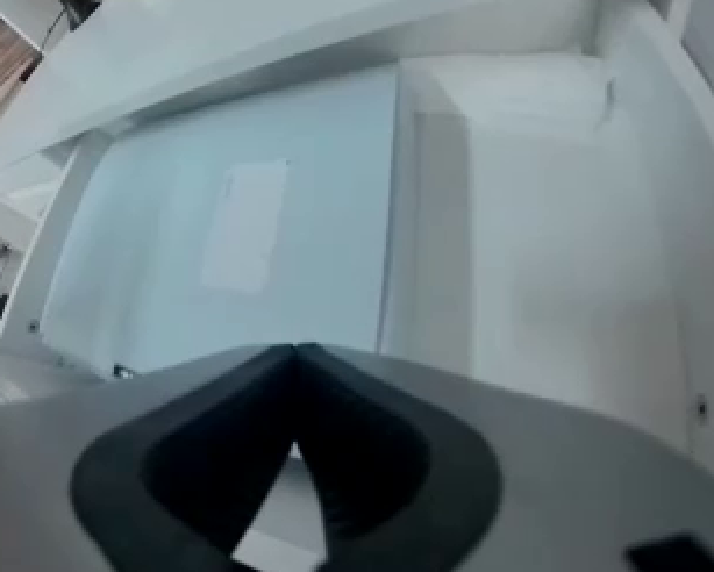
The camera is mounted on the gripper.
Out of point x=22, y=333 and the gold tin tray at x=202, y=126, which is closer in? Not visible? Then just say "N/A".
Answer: N/A
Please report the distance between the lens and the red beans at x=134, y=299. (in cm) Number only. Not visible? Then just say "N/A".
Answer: N/A
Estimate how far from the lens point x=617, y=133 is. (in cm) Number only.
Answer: 19.2
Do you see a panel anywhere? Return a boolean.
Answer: true
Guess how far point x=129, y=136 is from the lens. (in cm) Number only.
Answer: 29.6
